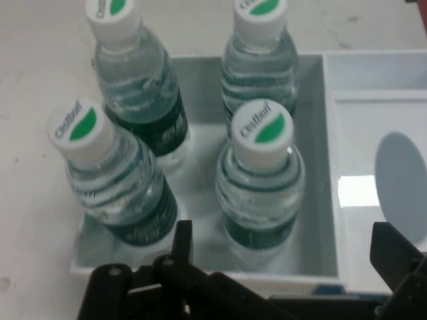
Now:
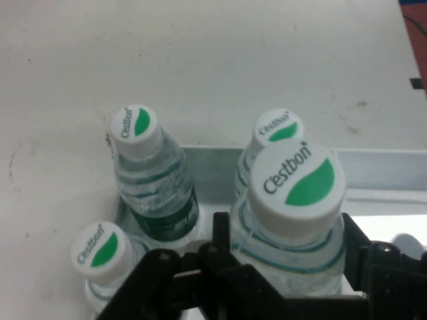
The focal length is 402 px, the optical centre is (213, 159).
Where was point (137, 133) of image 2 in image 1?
[112, 12]
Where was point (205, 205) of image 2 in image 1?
[195, 125]
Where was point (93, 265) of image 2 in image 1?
[71, 139]
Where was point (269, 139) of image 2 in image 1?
[251, 13]
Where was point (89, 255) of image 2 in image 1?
[67, 130]
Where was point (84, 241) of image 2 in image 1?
[61, 117]
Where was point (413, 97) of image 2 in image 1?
[407, 9]
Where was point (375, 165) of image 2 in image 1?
[365, 69]
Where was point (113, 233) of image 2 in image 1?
[91, 109]
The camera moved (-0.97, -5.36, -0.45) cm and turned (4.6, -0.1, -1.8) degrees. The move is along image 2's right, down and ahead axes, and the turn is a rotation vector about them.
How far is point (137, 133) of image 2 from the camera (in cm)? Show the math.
Match in image 1: (112, 12)
Lens distortion: small
Without the rotation = (112, 12) rotated by (-4.6, 0.1, 1.8) degrees = (119, 45)
Shift in y = 45 - 133 = -88 px
Pixels from centre = 45 - 159 = -114 px
Depth = (focal length · move down - pixels from centre · move ahead) / shift = (402 · (-5.36) - (-114) · (-0.45)) / (-88) = (-2154.72 - 51.3) / (-88) = -2206.02 / (-88) = 25.1 cm
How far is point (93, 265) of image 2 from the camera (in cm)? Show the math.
Match in image 1: (71, 139)
Lens distortion: small
Without the rotation = (71, 139) rotated by (-4.6, 0.1, 1.8) degrees = (72, 167)
Shift in y = 167 - 265 = -98 px
Pixels from centre = 167 - 159 = 8 px
Depth = (focal length · move down - pixels from centre · move ahead) / shift = (402 · (-5.36) - 8 · (-0.45)) / (-98) = (-2154.72 - (-3.6)) / (-98) = -2151.12 / (-98) = 22.0 cm
